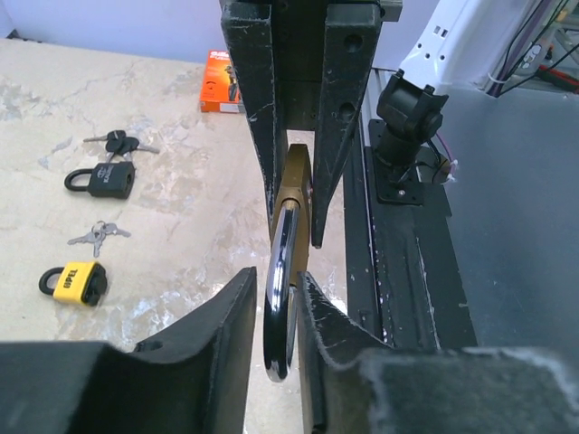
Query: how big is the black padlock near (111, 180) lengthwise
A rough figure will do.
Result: Around 9 centimeters, longest side.
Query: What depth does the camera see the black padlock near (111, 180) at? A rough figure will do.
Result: Roughly 48 centimeters from the viewpoint.
